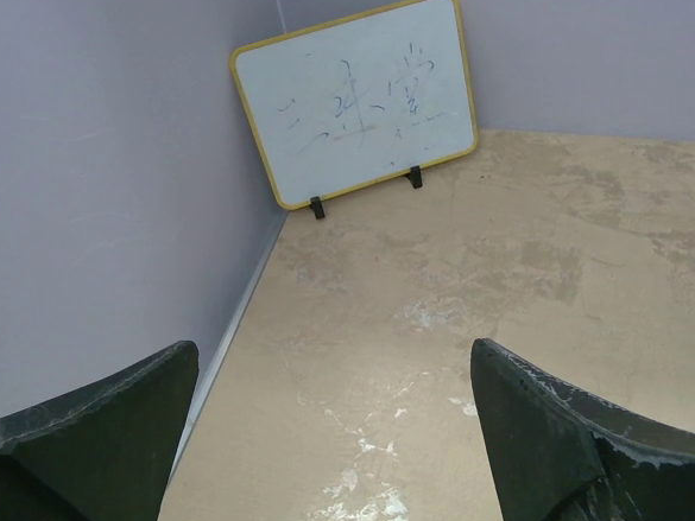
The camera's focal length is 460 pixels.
**please estimate depth for the point at x=528, y=480
I need it in centimetres.**
9.7cm

**camera to the point at x=247, y=221 distance pls
I need it in centimetres.**
64.3cm

**In this picture, how far from the camera is the point at x=226, y=229 in centimetres?**
59.7cm

**What is the distance between the camera and the point at x=525, y=513 in centimetres?**
9.9cm

**Tell me: the point at x=295, y=145 or the point at x=111, y=16, which is nearer the camera?**
the point at x=111, y=16

